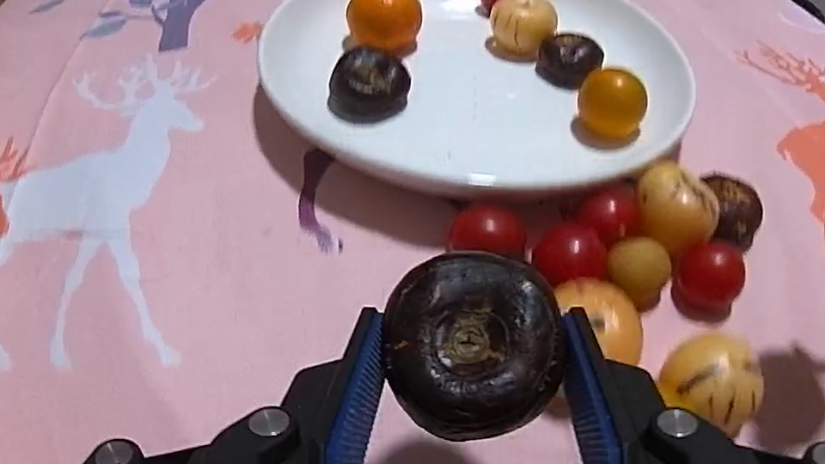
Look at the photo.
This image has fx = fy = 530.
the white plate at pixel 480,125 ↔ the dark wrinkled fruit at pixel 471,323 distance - 18.5 cm
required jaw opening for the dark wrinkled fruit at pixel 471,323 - 3.7 cm
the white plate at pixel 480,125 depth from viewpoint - 28.3 cm
